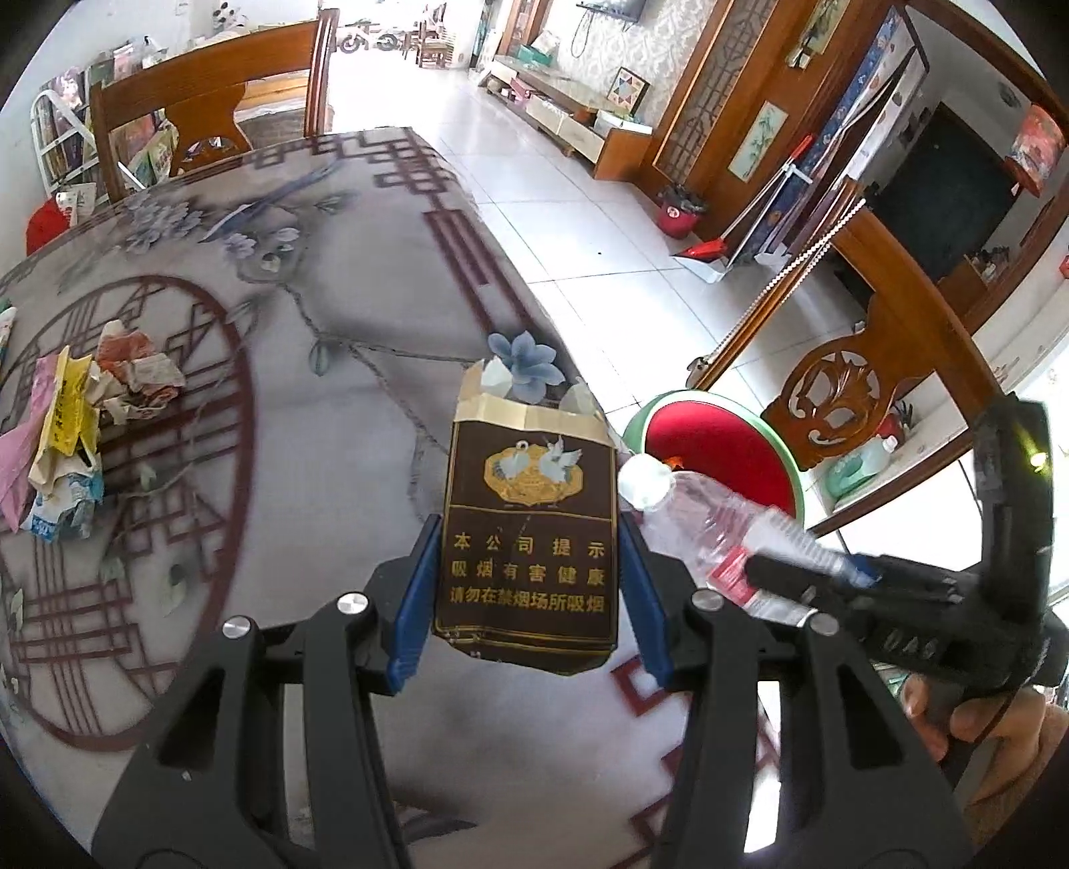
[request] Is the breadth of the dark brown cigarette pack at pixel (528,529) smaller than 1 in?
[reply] No.
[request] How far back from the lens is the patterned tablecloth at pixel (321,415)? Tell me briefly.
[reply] Around 9.5 in.
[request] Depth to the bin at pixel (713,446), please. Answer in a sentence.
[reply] It's 19.5 in away.
